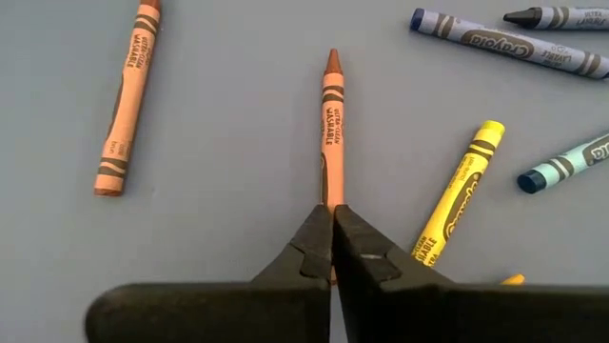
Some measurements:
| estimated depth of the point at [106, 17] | 13.2 centimeters |
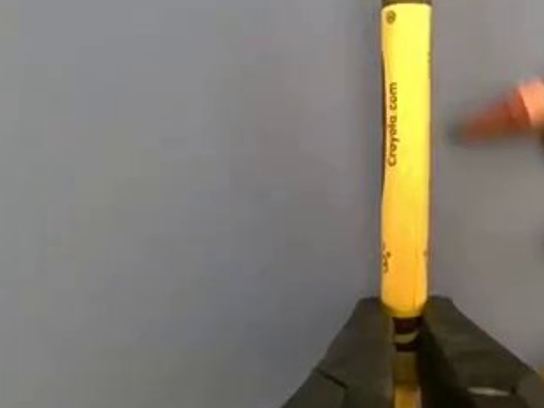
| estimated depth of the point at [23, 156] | 11.5 centimeters |
